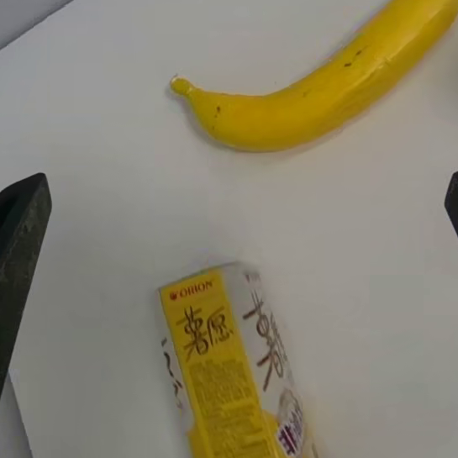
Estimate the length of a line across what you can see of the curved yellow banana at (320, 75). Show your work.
Physical size ≈ 16.6 cm
Endpoints: (202, 126), (454, 19)
Size in the image = √((454 - 202)² + (126 - 19)²) = 274 px
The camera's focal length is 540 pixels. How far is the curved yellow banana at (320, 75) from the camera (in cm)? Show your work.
Distance = focal length × physical size / size in the image = 540 × 16.6 / 274 = 32.7 cm
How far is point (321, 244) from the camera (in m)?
0.350
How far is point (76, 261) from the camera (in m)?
0.419
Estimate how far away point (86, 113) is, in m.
0.439
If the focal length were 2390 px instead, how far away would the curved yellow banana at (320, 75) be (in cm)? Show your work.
Distance = focal length × physical size / size in the image = 2390 × 16.6 / 274 = 144.8 cm
